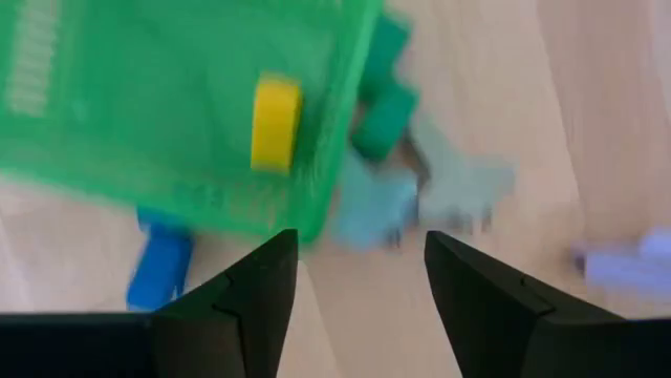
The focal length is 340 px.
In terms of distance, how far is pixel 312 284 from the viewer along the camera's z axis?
172 mm

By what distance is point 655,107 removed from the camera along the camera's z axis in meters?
0.160

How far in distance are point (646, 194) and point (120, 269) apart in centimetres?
26.5

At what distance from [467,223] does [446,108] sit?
5.7 cm

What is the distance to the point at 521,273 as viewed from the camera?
76 millimetres

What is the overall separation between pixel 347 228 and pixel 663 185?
15.6cm

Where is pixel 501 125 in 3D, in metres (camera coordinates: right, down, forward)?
(0.080, -0.031, 0.162)

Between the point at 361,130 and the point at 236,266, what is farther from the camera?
the point at 361,130

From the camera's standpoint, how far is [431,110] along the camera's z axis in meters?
0.162

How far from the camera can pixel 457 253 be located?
3.40 inches

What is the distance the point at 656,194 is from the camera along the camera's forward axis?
0.165 meters

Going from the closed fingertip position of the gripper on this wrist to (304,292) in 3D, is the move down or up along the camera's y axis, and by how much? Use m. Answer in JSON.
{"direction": "down", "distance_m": 0.033}

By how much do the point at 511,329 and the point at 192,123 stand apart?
0.502 feet

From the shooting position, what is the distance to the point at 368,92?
150 mm

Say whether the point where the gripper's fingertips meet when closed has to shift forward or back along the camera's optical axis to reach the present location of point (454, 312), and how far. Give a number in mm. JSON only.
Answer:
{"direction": "back", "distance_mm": 22}

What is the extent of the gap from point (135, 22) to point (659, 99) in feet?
0.819

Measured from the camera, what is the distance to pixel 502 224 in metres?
0.168

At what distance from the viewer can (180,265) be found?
15.5 centimetres

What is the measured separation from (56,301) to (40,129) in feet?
0.286

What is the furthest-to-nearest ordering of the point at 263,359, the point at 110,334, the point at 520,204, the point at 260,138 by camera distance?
the point at 520,204, the point at 260,138, the point at 263,359, the point at 110,334

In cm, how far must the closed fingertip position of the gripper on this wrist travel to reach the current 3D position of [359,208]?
4.8

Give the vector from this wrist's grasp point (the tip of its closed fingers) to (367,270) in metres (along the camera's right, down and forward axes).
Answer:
(0.006, 0.022, 0.062)

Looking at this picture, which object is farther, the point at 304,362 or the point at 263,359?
the point at 304,362

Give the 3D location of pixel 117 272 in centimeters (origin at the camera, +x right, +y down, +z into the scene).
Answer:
(-11.0, 4.2, 17.2)

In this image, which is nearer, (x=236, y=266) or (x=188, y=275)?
(x=236, y=266)

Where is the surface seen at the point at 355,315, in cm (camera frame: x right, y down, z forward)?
(1.1, 6.4, 17.4)

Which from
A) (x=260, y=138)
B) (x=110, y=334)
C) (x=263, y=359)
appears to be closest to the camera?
(x=110, y=334)
